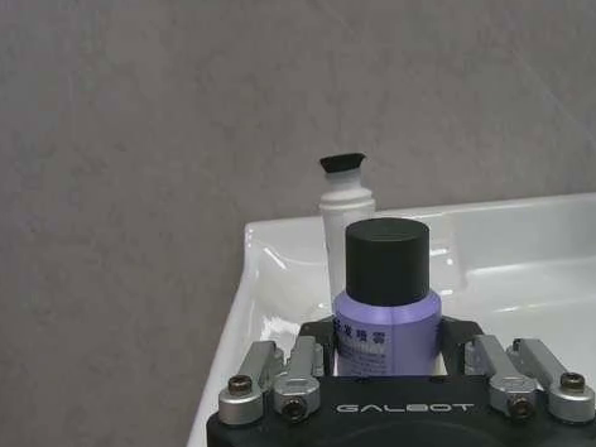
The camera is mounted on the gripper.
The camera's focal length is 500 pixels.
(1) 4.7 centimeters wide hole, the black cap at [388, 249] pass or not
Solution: yep
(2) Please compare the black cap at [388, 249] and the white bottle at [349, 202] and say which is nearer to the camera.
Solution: black cap
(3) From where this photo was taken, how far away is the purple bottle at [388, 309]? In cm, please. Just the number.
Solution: 20.1
